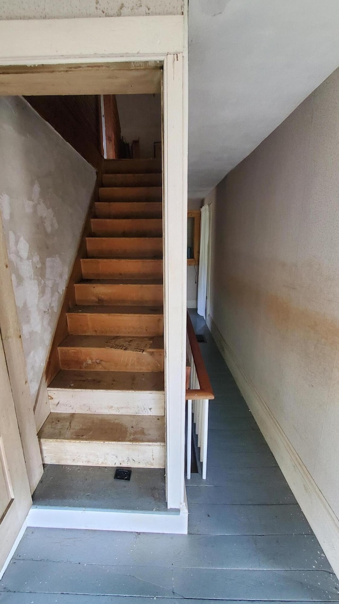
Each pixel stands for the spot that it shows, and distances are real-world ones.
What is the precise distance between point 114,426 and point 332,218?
161 centimetres

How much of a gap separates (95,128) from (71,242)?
1.81 meters

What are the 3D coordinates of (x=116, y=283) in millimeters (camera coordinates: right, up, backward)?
(-452, 153, -2205)

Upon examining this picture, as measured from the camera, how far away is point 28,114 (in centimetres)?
149

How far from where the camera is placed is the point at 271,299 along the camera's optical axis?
1.92m

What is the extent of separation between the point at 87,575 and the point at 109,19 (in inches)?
84.0

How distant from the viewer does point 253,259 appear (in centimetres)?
230

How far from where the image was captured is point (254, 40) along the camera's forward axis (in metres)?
1.03

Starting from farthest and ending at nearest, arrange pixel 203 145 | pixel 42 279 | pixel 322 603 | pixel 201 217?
pixel 201 217 → pixel 203 145 → pixel 42 279 → pixel 322 603

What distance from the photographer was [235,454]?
1.81 m

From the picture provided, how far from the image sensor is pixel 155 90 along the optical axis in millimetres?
1039

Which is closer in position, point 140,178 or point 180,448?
point 180,448

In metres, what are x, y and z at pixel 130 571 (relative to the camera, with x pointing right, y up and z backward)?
(-0.17, -1.19, -1.15)

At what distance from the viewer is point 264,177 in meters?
2.04

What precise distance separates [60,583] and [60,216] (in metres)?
2.02

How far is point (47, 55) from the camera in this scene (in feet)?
2.84

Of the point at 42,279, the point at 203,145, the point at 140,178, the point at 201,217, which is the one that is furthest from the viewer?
the point at 201,217

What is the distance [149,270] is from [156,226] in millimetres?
518

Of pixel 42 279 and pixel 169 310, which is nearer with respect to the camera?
pixel 169 310

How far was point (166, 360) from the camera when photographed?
3.62ft

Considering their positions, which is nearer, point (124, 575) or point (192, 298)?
point (124, 575)

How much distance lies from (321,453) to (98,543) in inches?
46.6

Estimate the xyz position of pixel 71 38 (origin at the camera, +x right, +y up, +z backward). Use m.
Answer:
(-0.32, 0.86, -0.85)
